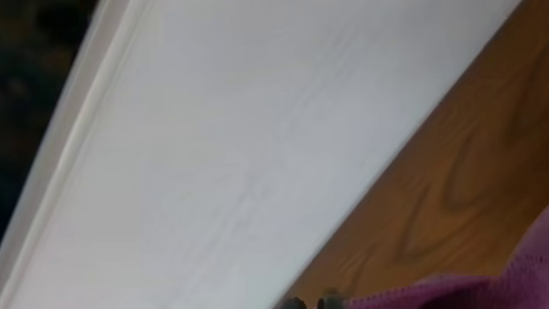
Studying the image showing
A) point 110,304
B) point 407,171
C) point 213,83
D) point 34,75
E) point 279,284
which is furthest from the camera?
point 34,75

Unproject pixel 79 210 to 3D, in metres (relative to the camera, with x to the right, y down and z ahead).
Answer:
(-0.222, 0.065, 0.513)

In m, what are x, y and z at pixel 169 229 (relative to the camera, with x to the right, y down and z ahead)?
(-0.133, 0.097, 0.565)

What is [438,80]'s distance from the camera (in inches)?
21.41

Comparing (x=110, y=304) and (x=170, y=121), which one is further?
(x=110, y=304)

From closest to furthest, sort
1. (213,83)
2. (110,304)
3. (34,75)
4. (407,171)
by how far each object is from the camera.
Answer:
1. (213,83)
2. (407,171)
3. (110,304)
4. (34,75)

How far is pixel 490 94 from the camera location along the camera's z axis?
0.493 metres

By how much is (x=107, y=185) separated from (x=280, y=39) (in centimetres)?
25.2

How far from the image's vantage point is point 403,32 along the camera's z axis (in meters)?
0.496

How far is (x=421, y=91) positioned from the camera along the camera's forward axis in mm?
547

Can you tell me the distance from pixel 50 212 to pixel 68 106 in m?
0.136

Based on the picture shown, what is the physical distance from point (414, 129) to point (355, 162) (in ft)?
0.298

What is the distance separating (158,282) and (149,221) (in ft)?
0.392

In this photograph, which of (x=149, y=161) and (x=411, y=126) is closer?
(x=149, y=161)

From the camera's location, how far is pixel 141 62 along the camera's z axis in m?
0.434

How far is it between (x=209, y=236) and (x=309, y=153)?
17.8 cm

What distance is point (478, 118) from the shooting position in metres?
0.496

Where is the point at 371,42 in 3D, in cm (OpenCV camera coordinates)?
(11.1, -12.8, 49.2)

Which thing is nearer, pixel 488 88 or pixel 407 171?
pixel 488 88

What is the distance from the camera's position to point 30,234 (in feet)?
1.704

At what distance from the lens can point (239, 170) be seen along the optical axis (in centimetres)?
54.4

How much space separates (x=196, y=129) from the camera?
49.4 cm

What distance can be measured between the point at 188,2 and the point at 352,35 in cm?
17.9
